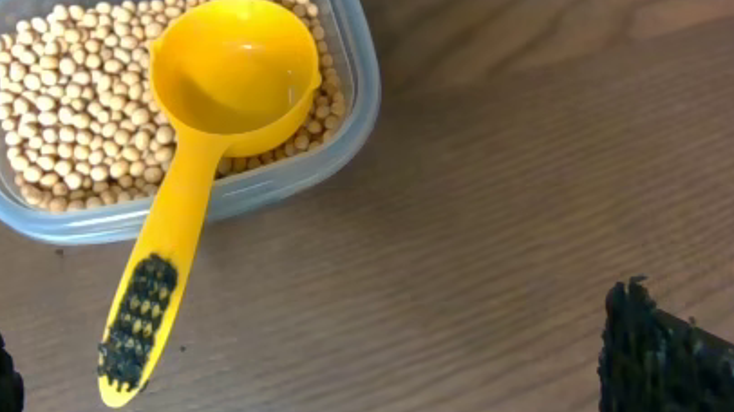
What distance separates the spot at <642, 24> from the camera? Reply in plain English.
324mm from the camera.
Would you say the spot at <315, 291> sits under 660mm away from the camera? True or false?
True
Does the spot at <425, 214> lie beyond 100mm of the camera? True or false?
True
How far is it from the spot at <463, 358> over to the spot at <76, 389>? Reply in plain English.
It's about 174mm.
